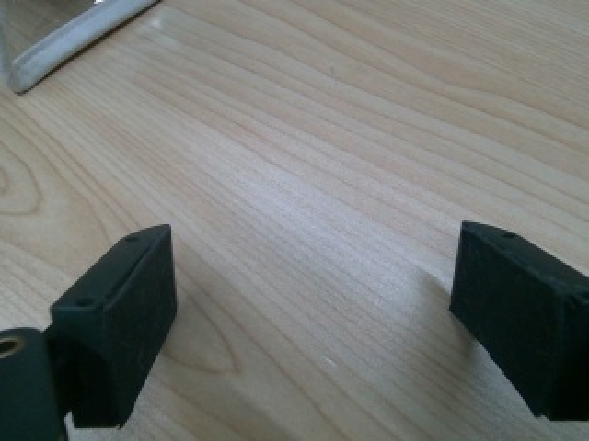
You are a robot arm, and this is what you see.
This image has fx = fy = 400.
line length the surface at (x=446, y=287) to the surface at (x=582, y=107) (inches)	3.5
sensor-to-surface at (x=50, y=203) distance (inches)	4.6
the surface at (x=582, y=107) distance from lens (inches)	5.6
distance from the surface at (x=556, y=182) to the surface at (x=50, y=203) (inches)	6.0
